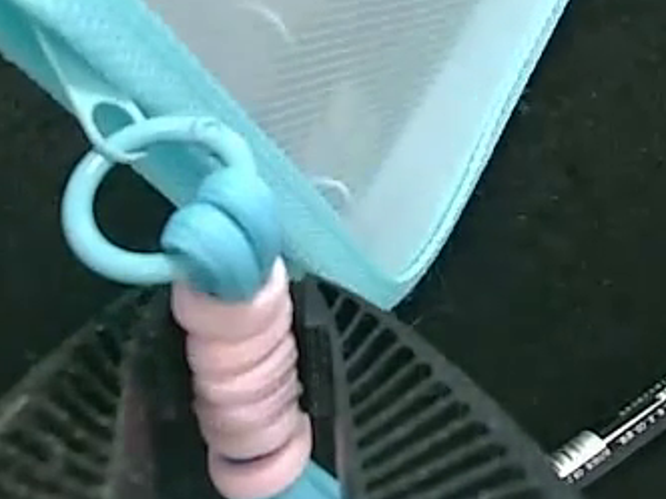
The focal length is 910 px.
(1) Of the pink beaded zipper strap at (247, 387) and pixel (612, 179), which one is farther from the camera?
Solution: pixel (612, 179)
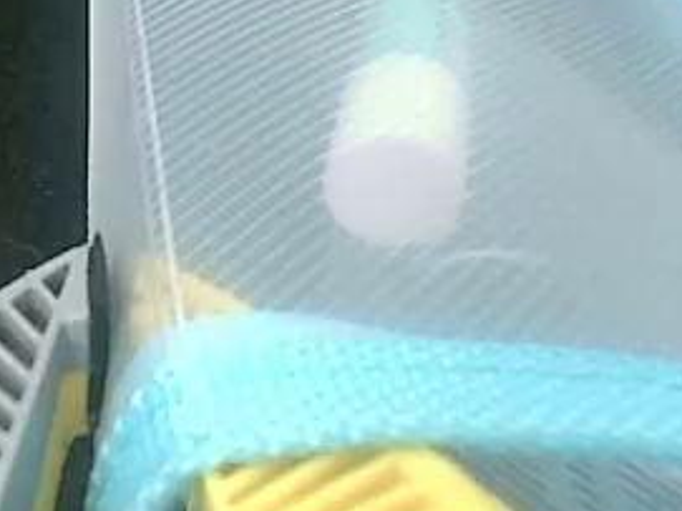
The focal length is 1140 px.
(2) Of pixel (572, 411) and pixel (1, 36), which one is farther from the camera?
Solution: pixel (1, 36)
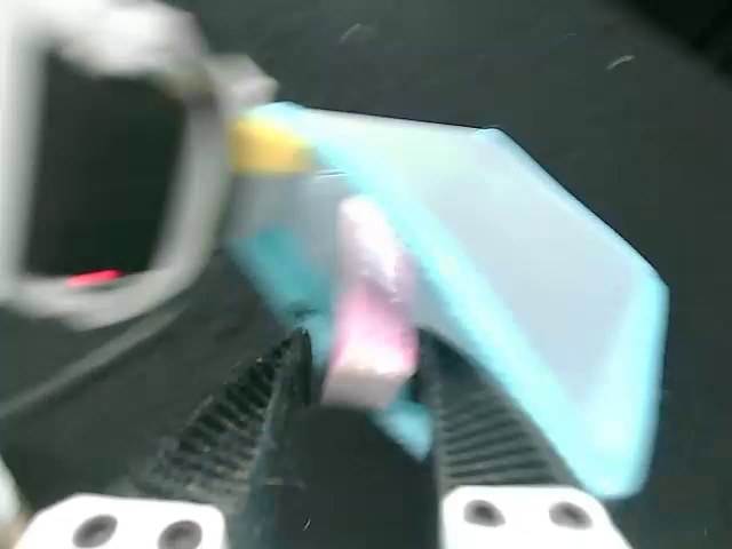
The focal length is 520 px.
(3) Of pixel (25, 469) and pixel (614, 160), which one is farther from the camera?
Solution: pixel (614, 160)
